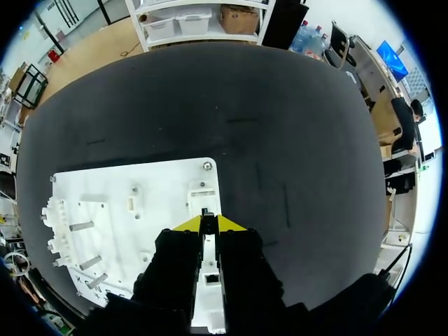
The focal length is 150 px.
The camera is separated from the flat white plastic socket board @ x=140, y=189 by 0.15 metres.
The camera is separated from the spot at x=189, y=62 by 0.20 metres.
The camera is separated from the spot at x=245, y=204 by 0.16 metres.
The camera is separated from the spot at x=104, y=231 by 0.13 metres.
